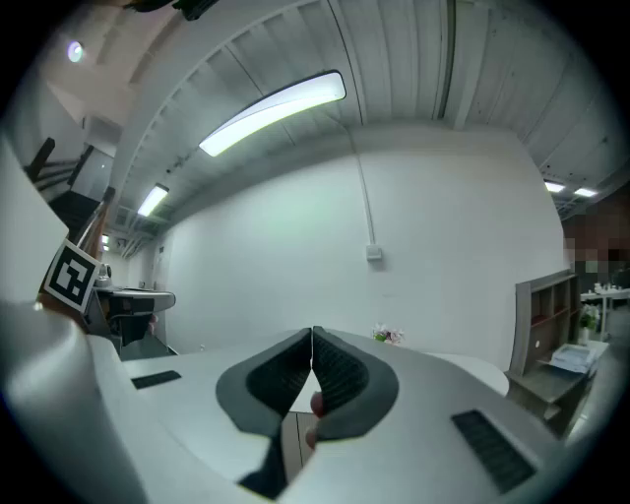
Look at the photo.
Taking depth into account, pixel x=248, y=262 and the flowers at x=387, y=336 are forty-five inches apart.
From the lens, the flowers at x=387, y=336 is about twenty-two inches away.
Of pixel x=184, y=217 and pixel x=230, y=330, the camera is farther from pixel x=184, y=217.
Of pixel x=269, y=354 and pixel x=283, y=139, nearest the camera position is pixel x=269, y=354.
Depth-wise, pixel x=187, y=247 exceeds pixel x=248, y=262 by twenty inches.
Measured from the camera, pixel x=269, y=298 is forty-two inches away.
